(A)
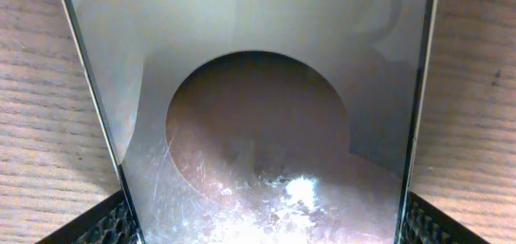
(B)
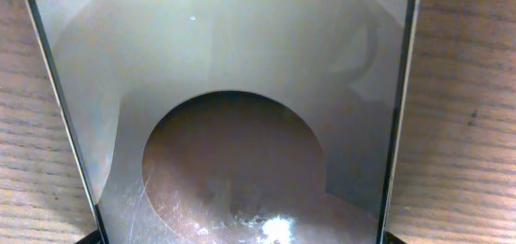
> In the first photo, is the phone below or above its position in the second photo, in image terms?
above
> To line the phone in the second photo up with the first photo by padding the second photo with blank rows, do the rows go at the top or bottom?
bottom
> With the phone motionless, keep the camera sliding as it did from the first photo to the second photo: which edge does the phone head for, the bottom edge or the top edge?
the bottom edge
